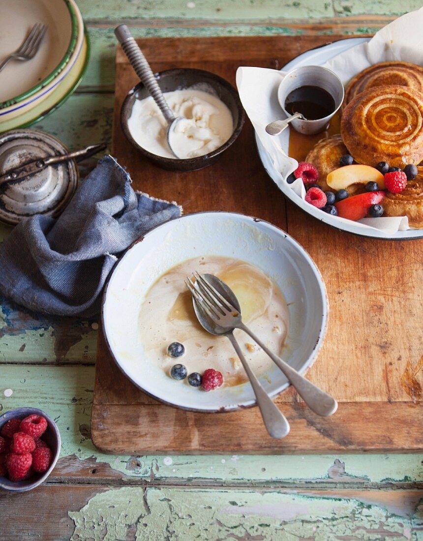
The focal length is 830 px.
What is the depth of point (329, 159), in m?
0.87
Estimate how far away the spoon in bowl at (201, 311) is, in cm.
75.0
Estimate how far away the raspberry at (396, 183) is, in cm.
82.8
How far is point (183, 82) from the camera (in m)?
0.90
